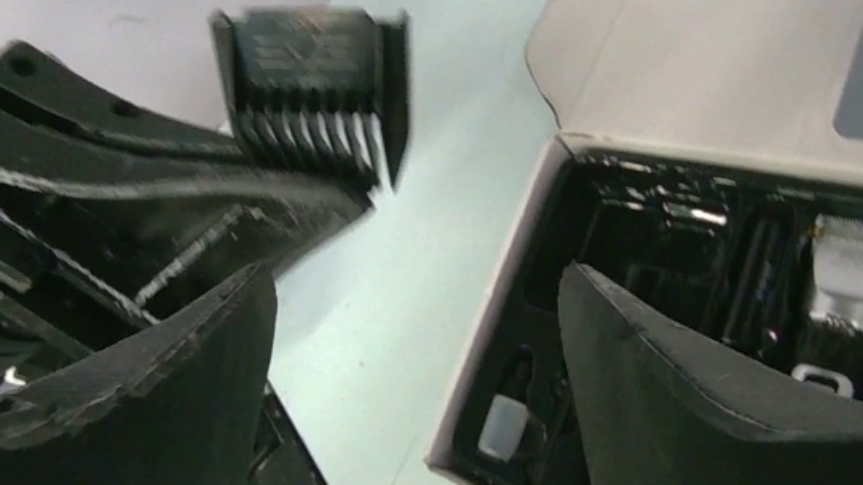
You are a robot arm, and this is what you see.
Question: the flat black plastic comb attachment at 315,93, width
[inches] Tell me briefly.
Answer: That'd be about 1.9 inches.

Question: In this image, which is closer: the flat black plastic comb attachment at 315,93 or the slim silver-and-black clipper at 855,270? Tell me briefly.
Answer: I'd say the flat black plastic comb attachment.

